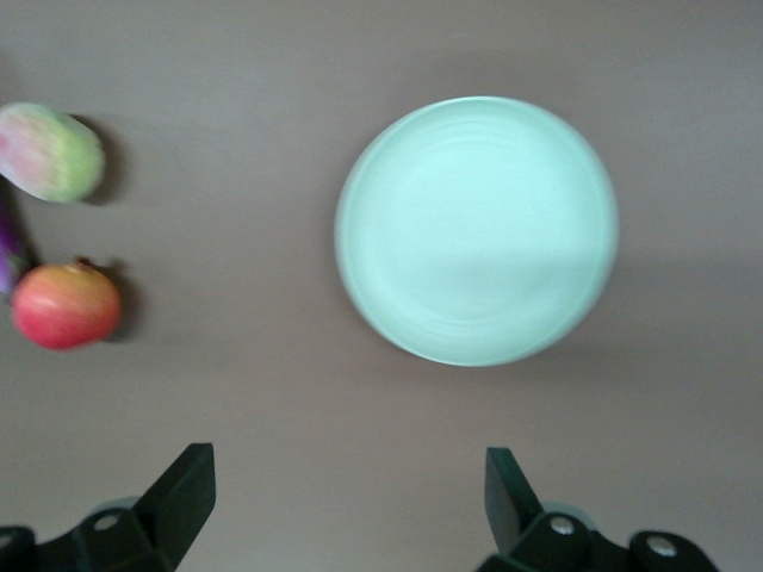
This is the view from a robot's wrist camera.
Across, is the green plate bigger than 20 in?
No.

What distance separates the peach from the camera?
The camera is 14.0 in from the peach.

